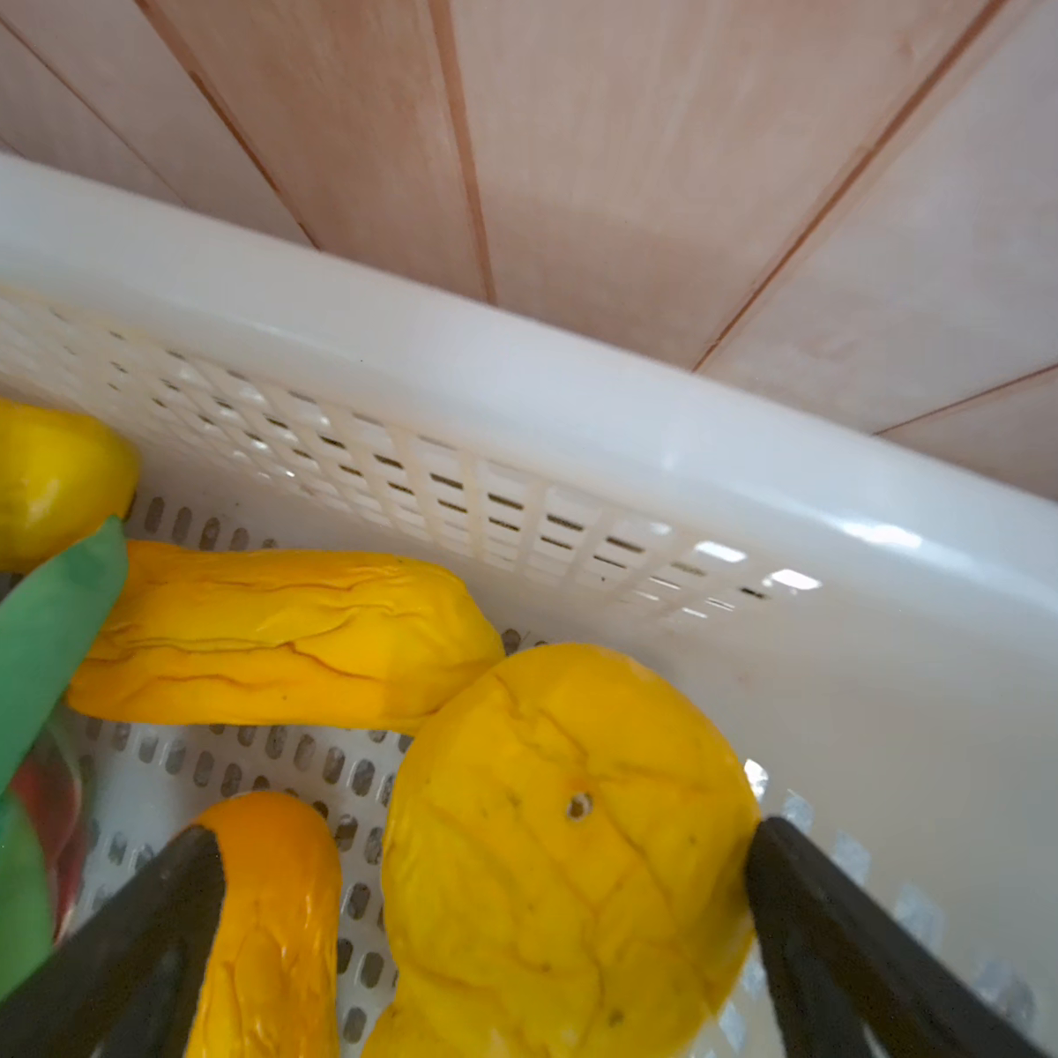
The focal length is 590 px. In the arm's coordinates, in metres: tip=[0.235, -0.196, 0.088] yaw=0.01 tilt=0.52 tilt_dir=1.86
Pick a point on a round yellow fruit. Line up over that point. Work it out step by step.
Round yellow fruit: pixel (566, 852)
Spot straight below the gripper: (471, 856)
Offset right in the picture ≈ 0.015 m
Offset up in the picture ≈ 0.003 m
Picture right, in the arm's axes = (cos(yaw), sin(yaw)) = (cos(0.01), sin(0.01)) = (1.000, 0.010)
Picture up, in the arm's axes = (-sin(yaw), cos(yaw)) = (-0.010, 1.000)
Move = offset right * picture right + offset up * picture up = 0.015 * (1.000, 0.010) + 0.003 * (-0.010, 1.000) = (0.015, 0.003) m
Goal = tip + move = (0.235, -0.196) + (0.015, 0.003) = (0.250, -0.193) m
Length of the move = sqrt(0.015^2 + 0.003^2) = 0.015 m
Lined up before moving (within 0.02 m)? 0.015 < 0.02, so yes
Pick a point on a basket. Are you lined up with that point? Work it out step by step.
Basket: pixel (498, 384)
Spot straight below the gripper: (471, 856)
Offset right in the picture ≈ 0.007 m
Offset up in the picture ≈ 0.066 m
Picture right, in the arm's axes = (cos(yaw), sin(yaw)) = (cos(0.01), sin(0.01)) = (1.000, 0.010)
Picture up, in the arm's axes = (-sin(yaw), cos(yaw)) = (-0.010, 1.000)
Move = offset right * picture right + offset up * picture up = 0.007 * (1.000, 0.010) + 0.066 * (-0.010, 1.000) = (0.006, 0.066) m
Goal = tip + move = (0.235, -0.196) + (0.006, 0.066) = (0.241, -0.130) m
Length of the move = sqrt(0.006^2 + 0.066^2) = 0.066 m
Lined up (within 0.02 m)? 0.066 >= 0.02, so no
